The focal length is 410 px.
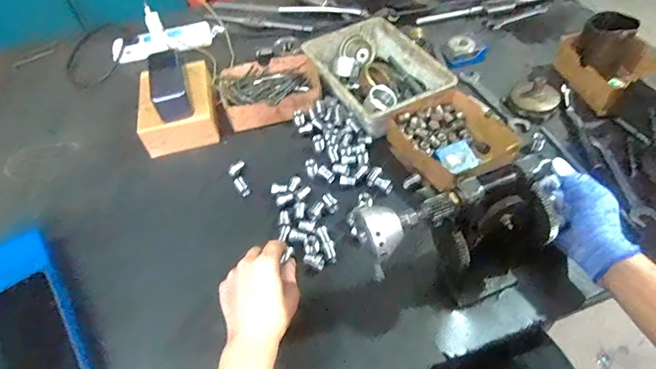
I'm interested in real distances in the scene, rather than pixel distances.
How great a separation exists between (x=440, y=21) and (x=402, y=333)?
714 millimetres

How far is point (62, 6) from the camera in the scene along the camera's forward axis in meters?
1.926

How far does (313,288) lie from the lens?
509 mm

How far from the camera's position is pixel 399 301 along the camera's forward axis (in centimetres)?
49.1

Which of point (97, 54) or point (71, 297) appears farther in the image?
point (97, 54)

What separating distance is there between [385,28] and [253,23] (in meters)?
0.339

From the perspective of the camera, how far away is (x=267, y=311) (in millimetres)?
396

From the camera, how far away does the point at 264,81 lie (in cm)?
76.2

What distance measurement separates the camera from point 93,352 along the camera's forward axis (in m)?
0.464

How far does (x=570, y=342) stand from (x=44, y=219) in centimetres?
120.5

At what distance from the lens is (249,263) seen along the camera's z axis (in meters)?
0.418

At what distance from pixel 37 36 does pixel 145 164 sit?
5.817 ft

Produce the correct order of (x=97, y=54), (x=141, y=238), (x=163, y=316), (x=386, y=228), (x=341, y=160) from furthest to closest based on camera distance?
(x=97, y=54)
(x=341, y=160)
(x=141, y=238)
(x=163, y=316)
(x=386, y=228)

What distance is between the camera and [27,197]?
0.647m

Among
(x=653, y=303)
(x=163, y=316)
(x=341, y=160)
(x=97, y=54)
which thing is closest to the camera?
(x=653, y=303)

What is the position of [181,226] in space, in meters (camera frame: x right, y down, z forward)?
(-0.211, 0.060, 0.592)

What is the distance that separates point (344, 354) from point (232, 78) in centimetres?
53.4

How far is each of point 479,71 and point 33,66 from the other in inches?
37.53

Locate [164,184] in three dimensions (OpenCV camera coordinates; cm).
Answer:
(-25.9, 0.0, 64.9)

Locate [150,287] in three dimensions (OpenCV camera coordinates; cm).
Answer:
(-22.8, 13.3, 52.9)

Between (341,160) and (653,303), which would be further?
(341,160)

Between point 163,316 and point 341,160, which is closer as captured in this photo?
point 163,316

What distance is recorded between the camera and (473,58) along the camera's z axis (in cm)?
79.4
